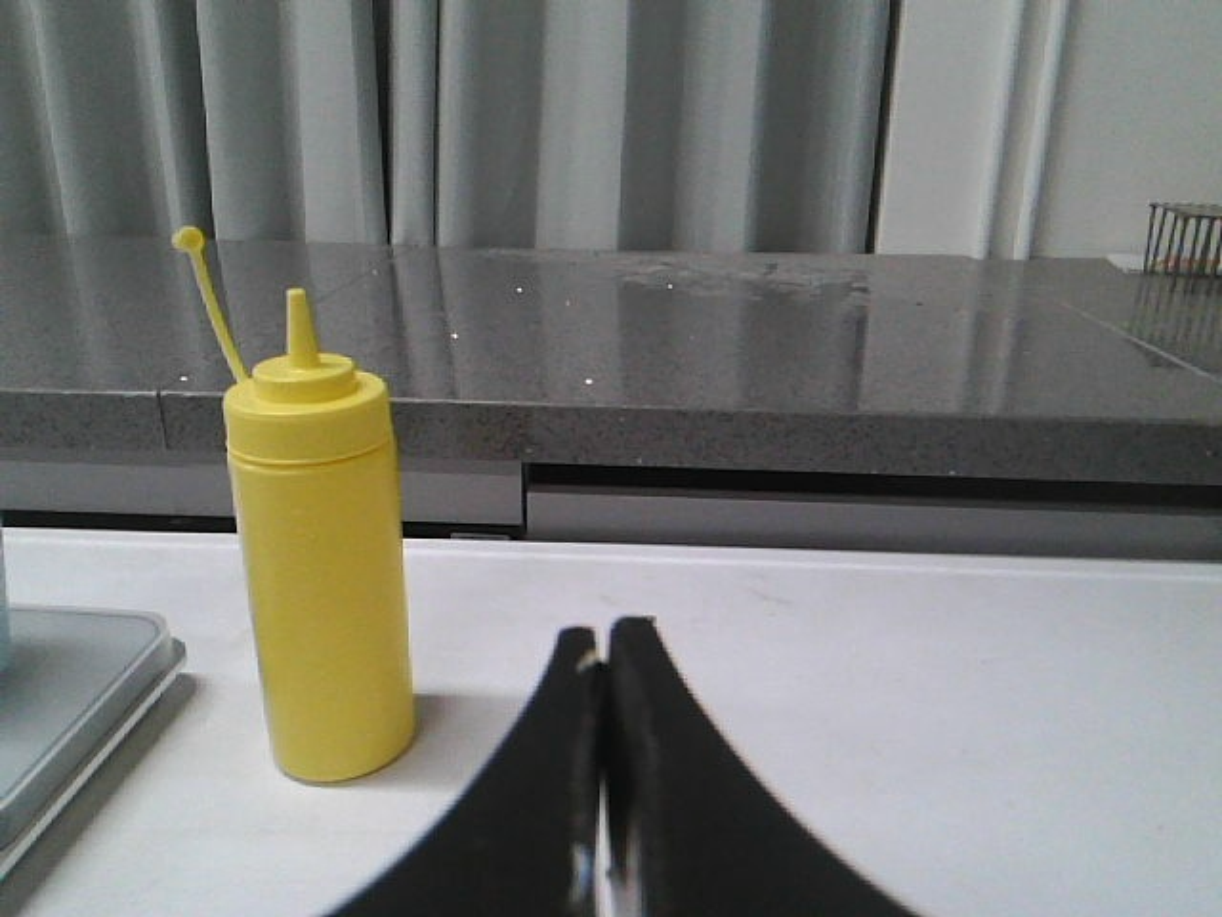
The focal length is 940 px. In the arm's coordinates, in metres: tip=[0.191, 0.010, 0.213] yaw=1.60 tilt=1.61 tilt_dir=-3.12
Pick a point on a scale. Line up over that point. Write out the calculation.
Scale: at (86, 673)
Spot straight below the gripper: below the picture
Offset right in the picture ≈ -0.226 m
Offset up in the picture ≈ 0.250 m
Picture right, in the arm's axes = (cos(yaw), sin(yaw)) = (cos(1.60), sin(1.60)) = (-0.029, 1.000)
Picture up, in the arm's axes = (-sin(yaw), cos(yaw)) = (-1.000, -0.029)
Move = offset right × picture right + offset up × picture up = -0.226 × (-0.029, 1.000) + 0.250 × (-1.000, -0.029) = (-0.243, -0.233) m
New position = tip + move = (0.191, 0.010) + (-0.243, -0.233) = (-0.052, -0.223) m
Length of the move = √((-0.243)² + (-0.233)²) = 0.337 m
Lined up before moving (within 0.02 m)? 0.337 ≥ 0.02, so no
